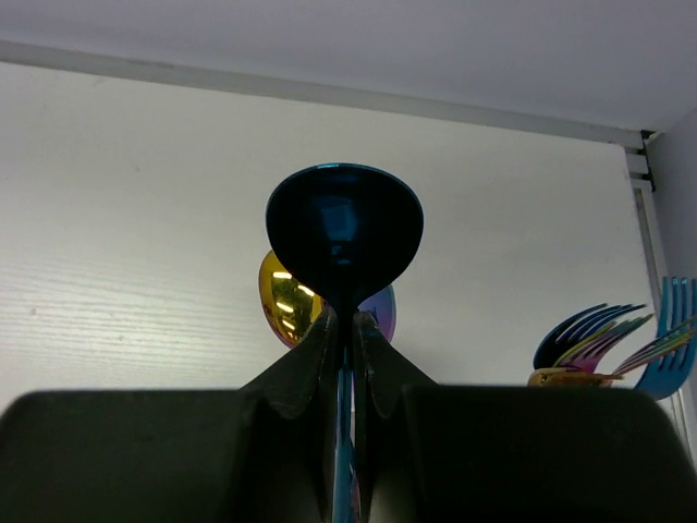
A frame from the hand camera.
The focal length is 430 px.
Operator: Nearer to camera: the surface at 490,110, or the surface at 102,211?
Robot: the surface at 102,211
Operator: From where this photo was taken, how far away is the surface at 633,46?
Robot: 34.5 centimetres
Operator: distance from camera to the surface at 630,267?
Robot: 36.2 centimetres
